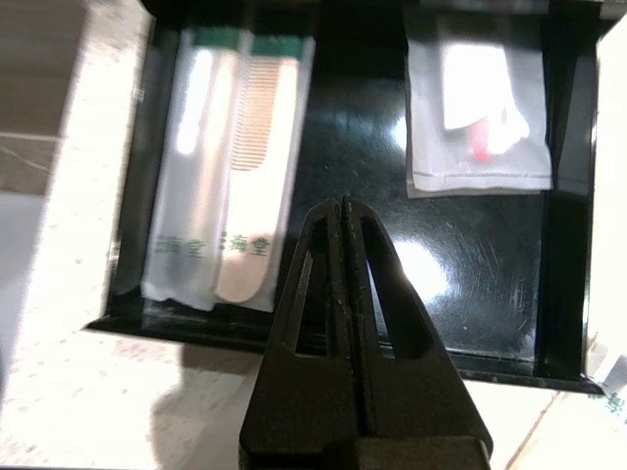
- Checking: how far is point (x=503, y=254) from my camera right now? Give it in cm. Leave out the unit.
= 22.0
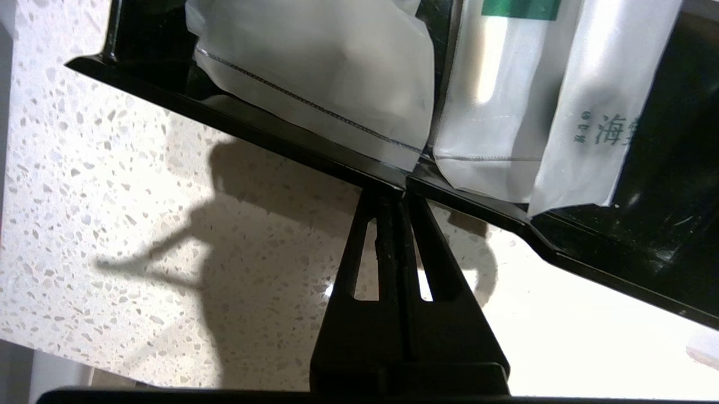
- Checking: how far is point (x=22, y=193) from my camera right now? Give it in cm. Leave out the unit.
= 15.2
